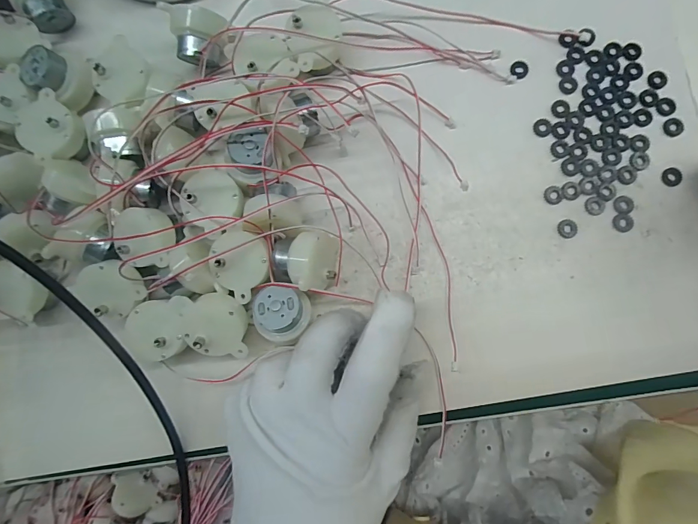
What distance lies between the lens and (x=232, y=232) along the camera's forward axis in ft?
0.693

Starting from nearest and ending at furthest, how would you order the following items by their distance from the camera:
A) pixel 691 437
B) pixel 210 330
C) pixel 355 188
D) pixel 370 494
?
1. pixel 370 494
2. pixel 210 330
3. pixel 355 188
4. pixel 691 437

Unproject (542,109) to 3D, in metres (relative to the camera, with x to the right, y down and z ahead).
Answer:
(0.115, -0.090, 0.229)

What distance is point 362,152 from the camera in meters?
0.237

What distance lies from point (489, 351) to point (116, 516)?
329 mm

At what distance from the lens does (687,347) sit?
0.695 feet

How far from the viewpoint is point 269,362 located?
19.6 cm

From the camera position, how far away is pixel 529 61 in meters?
0.231

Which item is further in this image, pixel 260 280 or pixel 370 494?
pixel 260 280

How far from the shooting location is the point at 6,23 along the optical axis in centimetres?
23.2

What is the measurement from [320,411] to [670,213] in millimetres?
221

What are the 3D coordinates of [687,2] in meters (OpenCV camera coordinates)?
(0.203, -0.155, 0.229)

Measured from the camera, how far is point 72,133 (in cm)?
22.8

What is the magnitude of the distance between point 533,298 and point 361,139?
0.450 ft

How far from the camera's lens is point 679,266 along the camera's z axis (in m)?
0.213

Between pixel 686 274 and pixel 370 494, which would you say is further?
pixel 686 274

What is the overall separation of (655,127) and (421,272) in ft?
0.522

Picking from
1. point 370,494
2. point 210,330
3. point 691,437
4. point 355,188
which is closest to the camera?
point 370,494

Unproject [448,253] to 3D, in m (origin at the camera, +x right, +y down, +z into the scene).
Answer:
(0.058, -0.005, 0.226)

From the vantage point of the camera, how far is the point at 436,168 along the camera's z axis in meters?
0.233

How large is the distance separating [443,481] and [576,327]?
0.592 ft

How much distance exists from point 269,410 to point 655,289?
218 millimetres

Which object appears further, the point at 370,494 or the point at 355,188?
the point at 355,188
